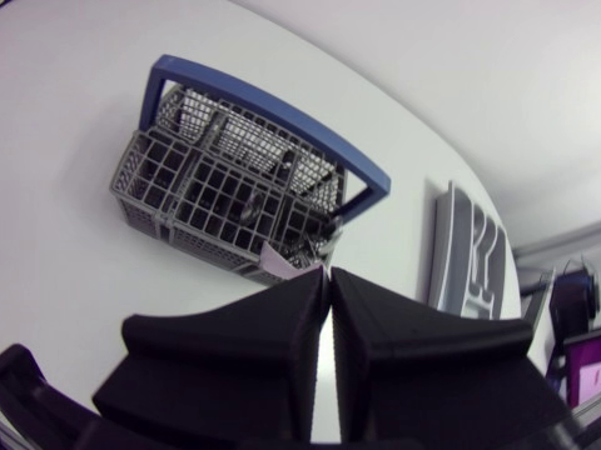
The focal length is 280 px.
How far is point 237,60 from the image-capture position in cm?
44.0

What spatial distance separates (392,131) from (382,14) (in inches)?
10.58

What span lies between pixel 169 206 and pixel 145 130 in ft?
0.25

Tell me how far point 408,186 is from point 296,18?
455mm

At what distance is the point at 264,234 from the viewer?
0.26 m

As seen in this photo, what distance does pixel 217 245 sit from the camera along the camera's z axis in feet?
0.83

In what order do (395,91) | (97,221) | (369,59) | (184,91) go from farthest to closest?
(395,91), (369,59), (97,221), (184,91)

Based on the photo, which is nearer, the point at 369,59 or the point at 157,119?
the point at 157,119

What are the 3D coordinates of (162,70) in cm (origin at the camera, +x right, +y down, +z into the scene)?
(-10.0, -10.4, 15.9)

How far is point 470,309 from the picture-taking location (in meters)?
0.54

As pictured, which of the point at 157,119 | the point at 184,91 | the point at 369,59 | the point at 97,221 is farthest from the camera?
the point at 369,59

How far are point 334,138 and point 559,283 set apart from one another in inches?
55.73

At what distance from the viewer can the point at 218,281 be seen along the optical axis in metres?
0.34

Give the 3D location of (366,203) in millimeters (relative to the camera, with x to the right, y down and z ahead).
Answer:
(57, -19, 242)

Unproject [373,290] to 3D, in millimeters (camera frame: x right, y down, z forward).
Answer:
(20, 19, 77)

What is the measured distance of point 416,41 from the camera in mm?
484

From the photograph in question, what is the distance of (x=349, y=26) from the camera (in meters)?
0.50

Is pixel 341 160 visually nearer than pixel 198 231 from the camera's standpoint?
Yes

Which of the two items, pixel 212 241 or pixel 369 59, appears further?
pixel 369 59

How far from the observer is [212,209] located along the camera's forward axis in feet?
0.79

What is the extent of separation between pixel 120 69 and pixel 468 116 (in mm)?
792

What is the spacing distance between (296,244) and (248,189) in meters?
0.07

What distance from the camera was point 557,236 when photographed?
2.060ft
